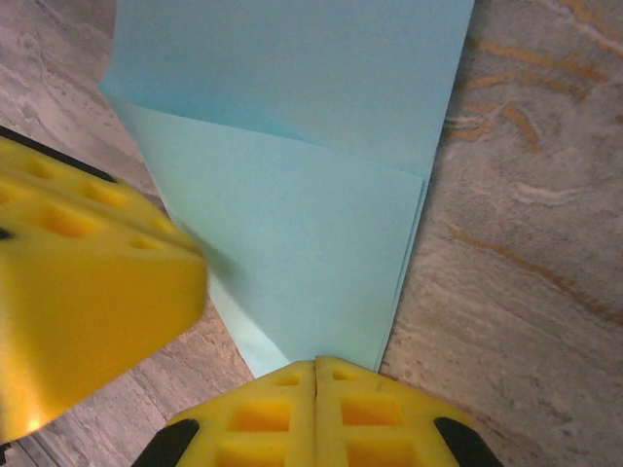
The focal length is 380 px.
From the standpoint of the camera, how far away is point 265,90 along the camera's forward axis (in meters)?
0.085

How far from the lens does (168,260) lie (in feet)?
0.242

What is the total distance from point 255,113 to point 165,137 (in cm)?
3.4

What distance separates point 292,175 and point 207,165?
28 millimetres

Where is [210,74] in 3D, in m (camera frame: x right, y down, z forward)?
(-0.025, -0.039, 0.093)

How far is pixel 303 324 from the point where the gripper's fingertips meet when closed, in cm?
1.4

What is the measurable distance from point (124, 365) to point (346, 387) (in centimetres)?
4.3

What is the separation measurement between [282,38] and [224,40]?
1.8cm

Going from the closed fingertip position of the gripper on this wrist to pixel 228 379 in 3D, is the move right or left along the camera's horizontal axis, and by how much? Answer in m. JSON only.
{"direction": "left", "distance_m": 0.027}

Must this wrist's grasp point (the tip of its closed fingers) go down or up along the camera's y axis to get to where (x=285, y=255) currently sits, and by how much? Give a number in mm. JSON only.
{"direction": "up", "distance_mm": 30}

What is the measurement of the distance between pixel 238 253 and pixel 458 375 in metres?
0.060

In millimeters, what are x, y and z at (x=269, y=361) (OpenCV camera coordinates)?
(-12, 35, 103)

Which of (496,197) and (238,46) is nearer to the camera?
(496,197)

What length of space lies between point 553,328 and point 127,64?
0.125m

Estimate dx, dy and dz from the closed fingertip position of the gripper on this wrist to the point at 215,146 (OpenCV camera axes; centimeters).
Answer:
(-2.6, -5.8, 0.4)

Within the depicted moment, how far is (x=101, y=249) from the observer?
6.5cm

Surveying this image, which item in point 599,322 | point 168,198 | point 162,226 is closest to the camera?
point 599,322

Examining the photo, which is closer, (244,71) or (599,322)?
(599,322)

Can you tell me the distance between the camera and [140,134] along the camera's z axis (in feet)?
0.374

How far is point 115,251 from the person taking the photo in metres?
0.067

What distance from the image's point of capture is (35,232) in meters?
0.060

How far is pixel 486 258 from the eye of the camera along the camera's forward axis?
0.220ft

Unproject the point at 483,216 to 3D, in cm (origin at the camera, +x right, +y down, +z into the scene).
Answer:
(3.0, -0.3, 6.6)

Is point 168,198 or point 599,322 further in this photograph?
point 168,198

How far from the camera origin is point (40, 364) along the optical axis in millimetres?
61

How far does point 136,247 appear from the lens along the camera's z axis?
0.075 m

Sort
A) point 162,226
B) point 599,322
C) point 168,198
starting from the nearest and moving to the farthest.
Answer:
point 599,322 < point 162,226 < point 168,198
